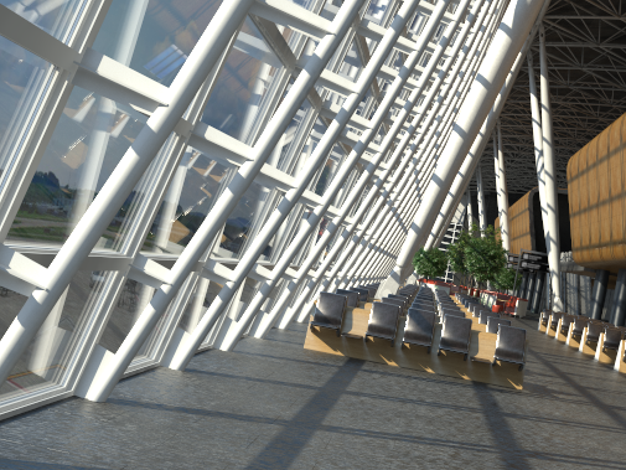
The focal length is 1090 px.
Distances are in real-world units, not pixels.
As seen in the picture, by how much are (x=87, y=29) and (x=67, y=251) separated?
1.15 m

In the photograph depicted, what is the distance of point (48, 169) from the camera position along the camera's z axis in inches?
243

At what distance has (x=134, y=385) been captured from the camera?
9.54 metres

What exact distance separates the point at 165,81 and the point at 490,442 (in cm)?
463

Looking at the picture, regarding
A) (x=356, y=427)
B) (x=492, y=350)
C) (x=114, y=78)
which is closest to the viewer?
(x=114, y=78)

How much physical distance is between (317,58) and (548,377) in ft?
39.7

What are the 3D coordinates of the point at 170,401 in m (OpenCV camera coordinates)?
(-1.17, 1.37, 9.02)

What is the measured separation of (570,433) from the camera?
1165 cm

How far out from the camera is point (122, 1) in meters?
6.13

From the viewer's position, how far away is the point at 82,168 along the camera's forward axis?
6.69 metres

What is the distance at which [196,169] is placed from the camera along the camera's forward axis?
30.8 feet

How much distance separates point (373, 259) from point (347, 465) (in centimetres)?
2496

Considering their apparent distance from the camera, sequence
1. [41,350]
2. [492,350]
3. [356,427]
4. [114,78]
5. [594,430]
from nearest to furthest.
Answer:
[114,78], [41,350], [356,427], [594,430], [492,350]

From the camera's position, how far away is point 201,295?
39.6 feet

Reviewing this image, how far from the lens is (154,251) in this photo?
924 cm

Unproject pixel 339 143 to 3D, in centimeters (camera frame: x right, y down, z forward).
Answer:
(42, -146, 1747)

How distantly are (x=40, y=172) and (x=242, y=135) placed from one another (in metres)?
4.55

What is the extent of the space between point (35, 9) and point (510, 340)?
38.7 feet

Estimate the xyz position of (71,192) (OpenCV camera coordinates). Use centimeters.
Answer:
(-146, -25, 669)

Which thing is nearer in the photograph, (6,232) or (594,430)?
(6,232)

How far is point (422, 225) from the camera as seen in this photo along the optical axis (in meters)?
23.5

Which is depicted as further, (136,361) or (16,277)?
(136,361)
